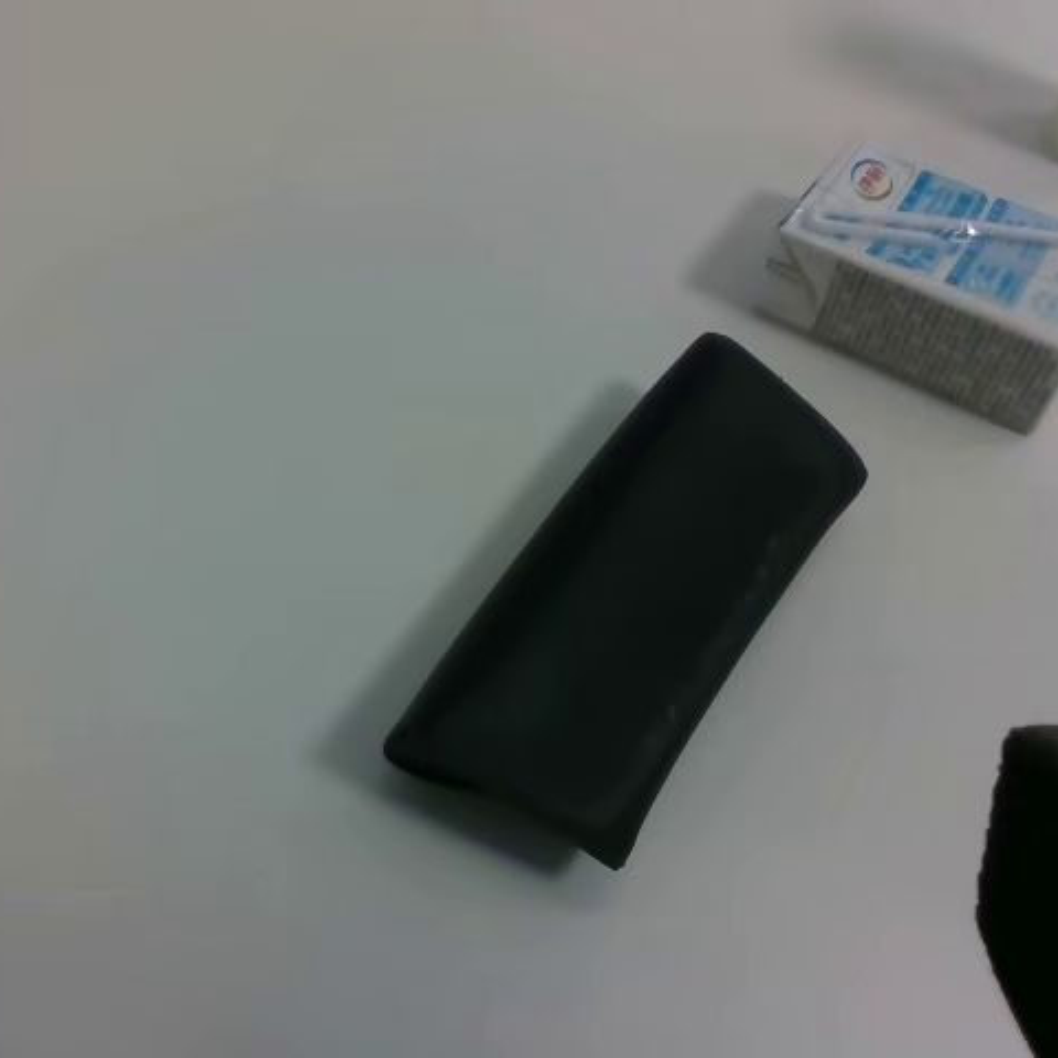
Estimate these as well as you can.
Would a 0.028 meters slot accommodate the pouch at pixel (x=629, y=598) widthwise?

no

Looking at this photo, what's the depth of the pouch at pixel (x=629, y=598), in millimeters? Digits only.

385

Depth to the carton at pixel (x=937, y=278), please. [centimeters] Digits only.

45.3

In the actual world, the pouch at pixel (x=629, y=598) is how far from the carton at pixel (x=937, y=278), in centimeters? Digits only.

16.8

